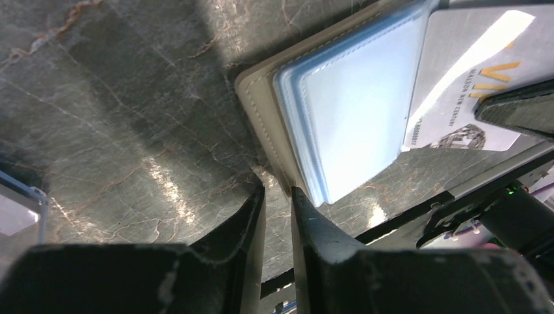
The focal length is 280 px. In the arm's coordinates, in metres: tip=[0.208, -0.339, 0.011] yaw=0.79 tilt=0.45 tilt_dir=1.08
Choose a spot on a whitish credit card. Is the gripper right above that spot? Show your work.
Whitish credit card: pixel (489, 44)
Going straight down, the gripper lands at: (274, 187)
Gap right in the picture ≈ 0.082 m
Gap up in the picture ≈ 0.074 m
Picture right, in the arm's axes = (cos(yaw), sin(yaw)) = (cos(0.79), sin(0.79)) = (0.704, 0.710)
Picture up, in the arm's axes = (-sin(yaw), cos(yaw)) = (-0.710, 0.704)
Move = gap right × picture right + gap up × picture up = 0.082 × (0.704, 0.710) + 0.074 × (-0.710, 0.704) = (0.005, 0.110) m
Target = tip + move = (0.208, -0.339) + (0.005, 0.110) = (0.213, -0.229) m
Length of the move = √(0.005² + 0.110²) = 0.110 m
Lined up (within 0.02 m)? 0.110 ≥ 0.02, so no
